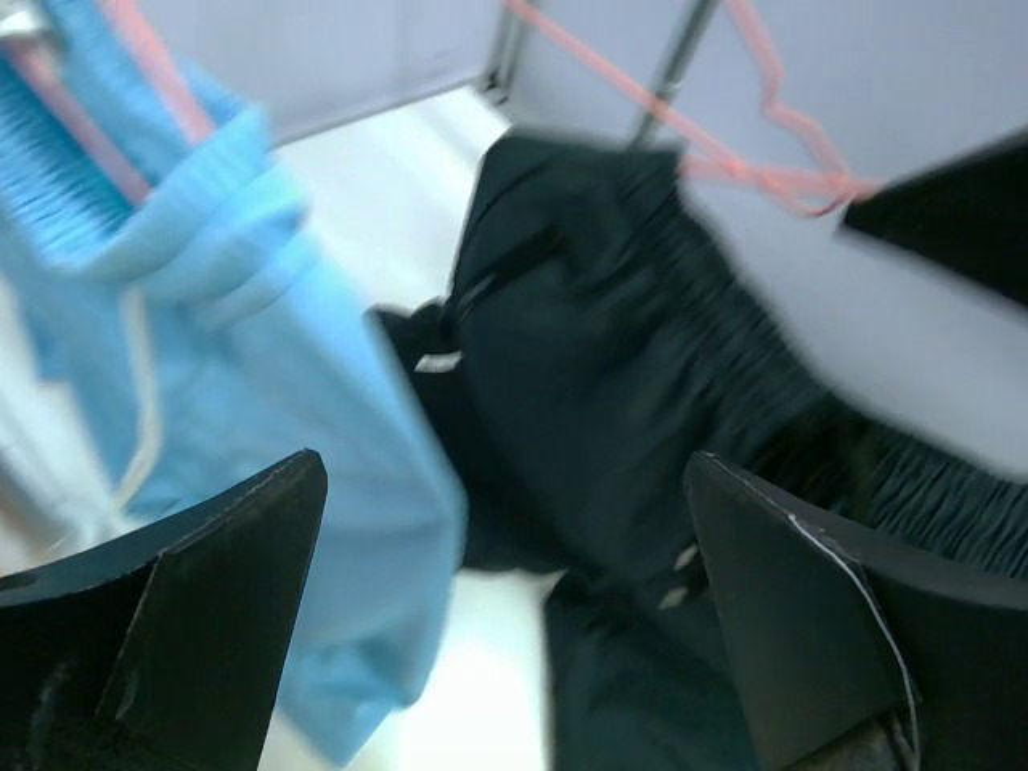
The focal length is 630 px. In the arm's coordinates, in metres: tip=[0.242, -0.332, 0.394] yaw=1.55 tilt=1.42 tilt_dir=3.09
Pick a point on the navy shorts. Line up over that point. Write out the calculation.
Navy shorts: at (643, 354)
Going straight down, the gripper lands at: (419, 622)
Gap right in the image ≈ 0.084 m
Gap up in the image ≈ 0.108 m
Image right, in the arm's axes = (cos(yaw), sin(yaw)) = (cos(1.55), sin(1.55)) = (0.021, 1.000)
Image up, in the arm's axes = (-sin(yaw), cos(yaw)) = (-1.000, 0.021)
Move = gap right × image right + gap up × image up = 0.084 × (0.021, 1.000) + 0.108 × (-1.000, 0.021) = (-0.106, 0.086) m
Goal = tip + move = (0.242, -0.332) + (-0.106, 0.086) = (0.136, -0.246) m
Length of the move = √((-0.106)² + 0.086²) = 0.136 m
Already lined up (within 0.02 m)? 0.136 ≥ 0.02, so no
